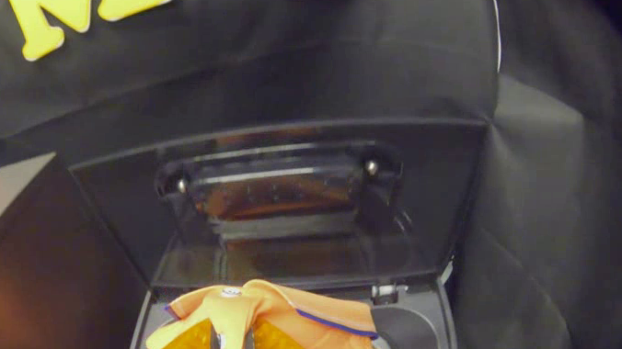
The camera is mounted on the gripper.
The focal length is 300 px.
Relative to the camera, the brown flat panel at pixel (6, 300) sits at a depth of 0.13 m.
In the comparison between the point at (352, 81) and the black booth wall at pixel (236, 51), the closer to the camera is the black booth wall at pixel (236, 51).
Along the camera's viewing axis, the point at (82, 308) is 0.24 m out.
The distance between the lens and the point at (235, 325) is 0.12 m.
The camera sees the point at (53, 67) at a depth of 0.40 m.
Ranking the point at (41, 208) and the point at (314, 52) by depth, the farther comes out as the point at (314, 52).
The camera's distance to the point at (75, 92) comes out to 0.45 m.
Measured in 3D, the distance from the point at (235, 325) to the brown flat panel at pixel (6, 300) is 0.23 m.
